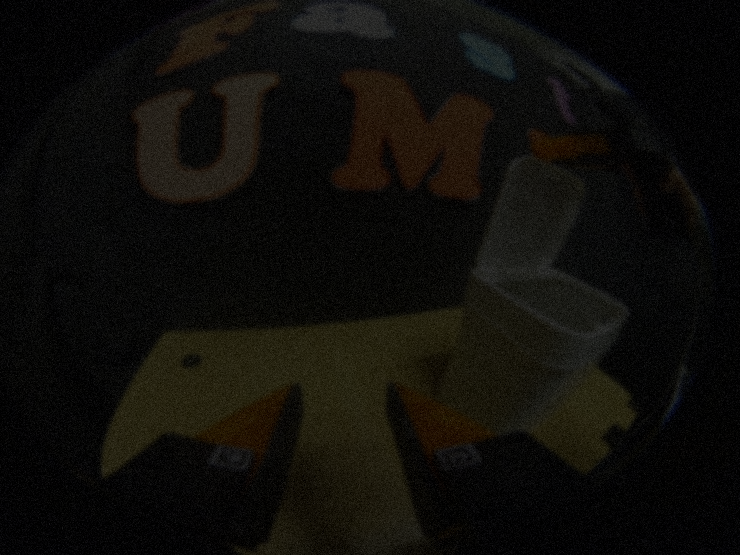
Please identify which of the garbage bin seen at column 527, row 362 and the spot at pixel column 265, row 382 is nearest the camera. the garbage bin seen at column 527, row 362
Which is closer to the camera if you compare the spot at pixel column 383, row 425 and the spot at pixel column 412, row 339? the spot at pixel column 383, row 425
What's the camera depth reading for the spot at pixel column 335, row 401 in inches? 15.6 inches
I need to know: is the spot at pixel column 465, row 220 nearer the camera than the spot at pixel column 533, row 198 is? no
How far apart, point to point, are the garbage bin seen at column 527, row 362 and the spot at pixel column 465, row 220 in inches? 17.2 inches
